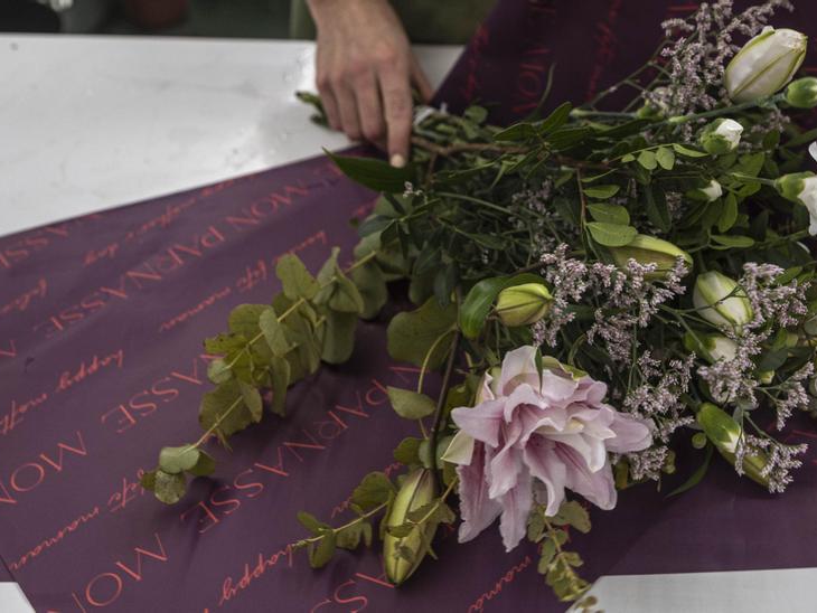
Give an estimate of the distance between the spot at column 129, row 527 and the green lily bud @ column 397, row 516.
Approx. 198 mm

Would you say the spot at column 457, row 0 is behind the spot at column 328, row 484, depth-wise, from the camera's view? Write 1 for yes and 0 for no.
1

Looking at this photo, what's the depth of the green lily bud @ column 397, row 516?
Approx. 655 mm

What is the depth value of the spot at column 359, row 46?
Approx. 924 mm

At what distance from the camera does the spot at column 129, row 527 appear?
Approx. 706 mm

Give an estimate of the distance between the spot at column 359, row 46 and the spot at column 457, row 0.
Approx. 155 mm

